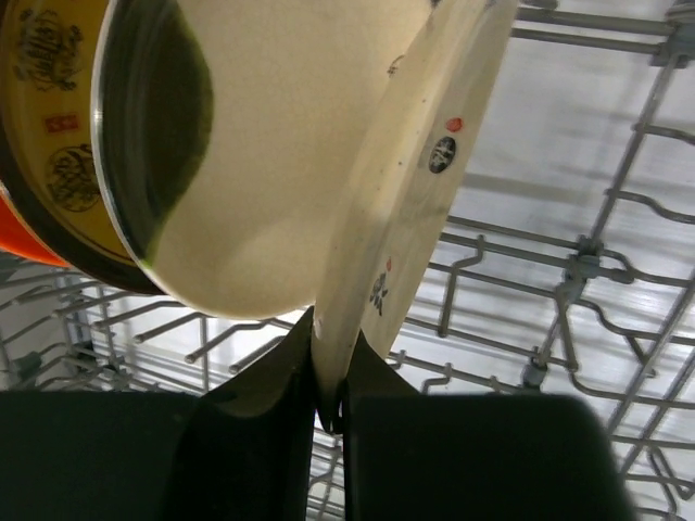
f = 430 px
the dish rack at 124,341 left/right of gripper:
left
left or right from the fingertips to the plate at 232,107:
left
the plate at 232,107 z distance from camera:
5.5 inches
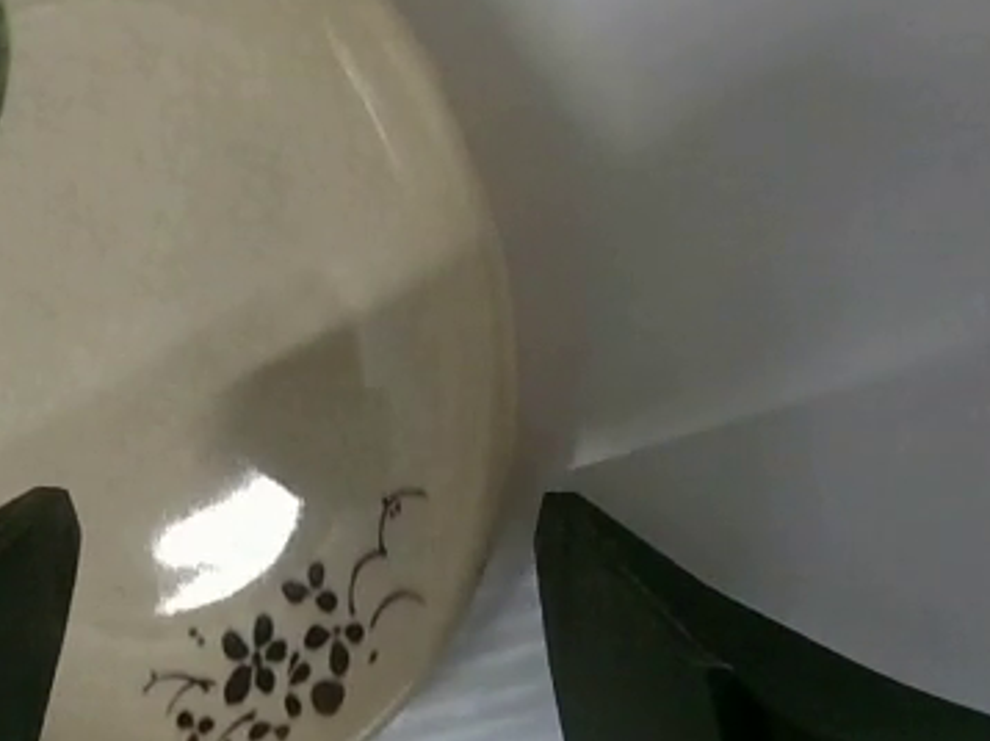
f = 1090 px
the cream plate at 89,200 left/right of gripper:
left
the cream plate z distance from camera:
6.7 inches
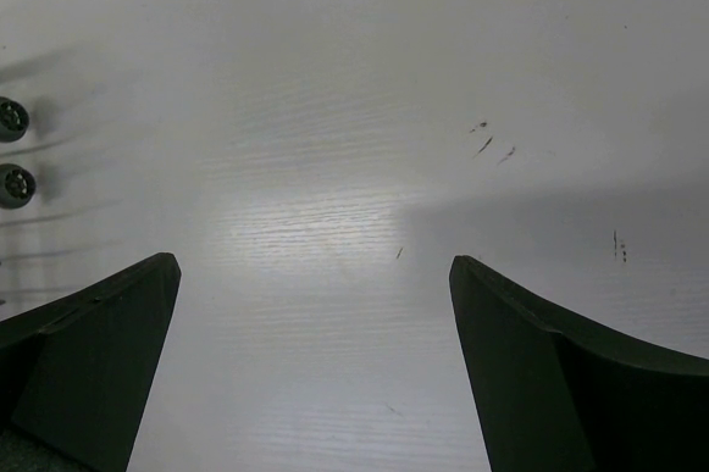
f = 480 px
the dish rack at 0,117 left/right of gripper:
left
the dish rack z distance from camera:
14.2 inches
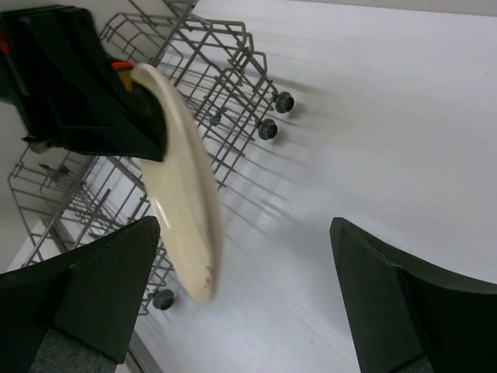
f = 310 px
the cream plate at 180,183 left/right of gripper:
left
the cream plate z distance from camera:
9.0 inches
